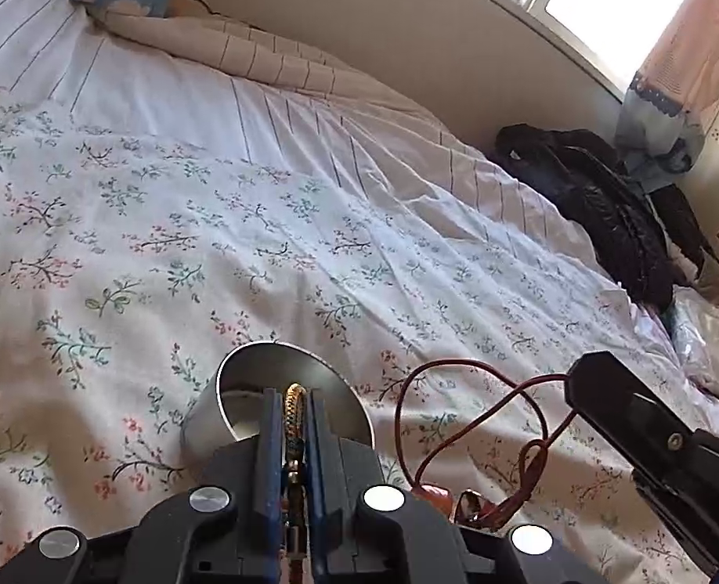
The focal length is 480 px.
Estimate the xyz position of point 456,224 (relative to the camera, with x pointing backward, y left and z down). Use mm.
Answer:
(-728, -150, -102)

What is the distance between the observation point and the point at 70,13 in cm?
59.3

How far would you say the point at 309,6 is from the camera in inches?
37.33

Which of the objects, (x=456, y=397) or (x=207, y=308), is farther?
(x=456, y=397)

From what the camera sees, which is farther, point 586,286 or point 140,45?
point 586,286

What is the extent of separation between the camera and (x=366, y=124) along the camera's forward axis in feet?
2.77

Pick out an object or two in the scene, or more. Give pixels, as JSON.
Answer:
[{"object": "thin red string necklace", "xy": [476, 409]}, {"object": "braided gold-and-green cord bracelet", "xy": [295, 438]}]

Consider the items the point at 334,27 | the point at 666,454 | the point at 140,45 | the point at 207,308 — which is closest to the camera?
the point at 666,454

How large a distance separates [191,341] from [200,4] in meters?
0.87

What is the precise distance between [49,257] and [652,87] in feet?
4.99

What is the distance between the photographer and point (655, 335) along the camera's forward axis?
85.1 cm

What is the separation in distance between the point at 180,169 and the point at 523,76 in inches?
42.17

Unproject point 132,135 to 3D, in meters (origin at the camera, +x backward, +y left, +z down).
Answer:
(-0.500, 0.261, -0.185)

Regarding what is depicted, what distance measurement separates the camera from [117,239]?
0.33 m

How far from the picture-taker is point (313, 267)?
42.3 cm

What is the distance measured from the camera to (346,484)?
9.2 cm

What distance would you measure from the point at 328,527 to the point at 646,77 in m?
1.53

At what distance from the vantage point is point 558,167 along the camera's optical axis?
1.02 meters
